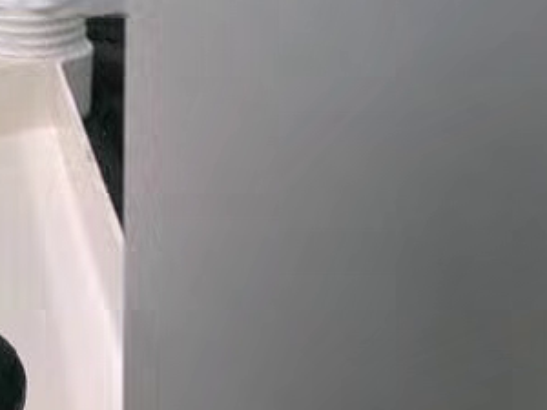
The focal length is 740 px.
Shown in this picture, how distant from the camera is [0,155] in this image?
319 mm

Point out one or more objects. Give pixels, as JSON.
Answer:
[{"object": "leg", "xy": [345, 210]}]

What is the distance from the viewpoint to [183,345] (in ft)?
0.18

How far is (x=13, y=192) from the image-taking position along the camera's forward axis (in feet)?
0.97

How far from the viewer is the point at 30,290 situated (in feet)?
0.78

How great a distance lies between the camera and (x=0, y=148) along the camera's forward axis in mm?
326

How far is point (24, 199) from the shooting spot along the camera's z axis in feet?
0.96
